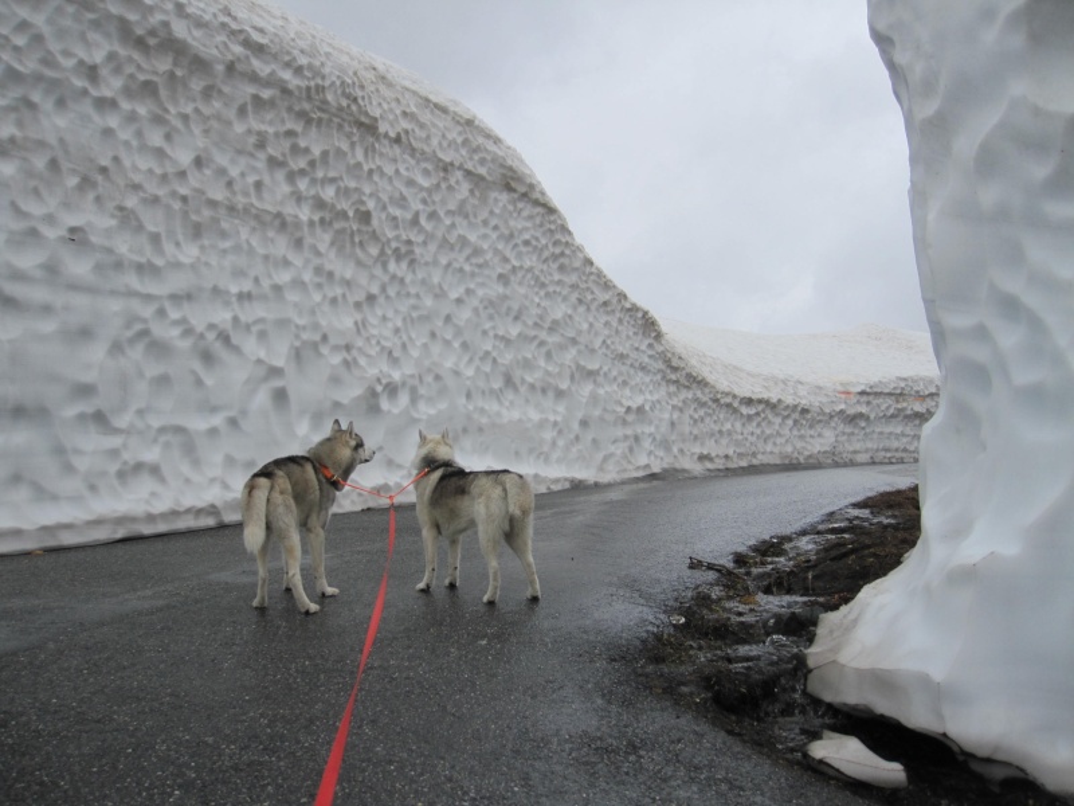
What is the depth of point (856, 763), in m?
2.664
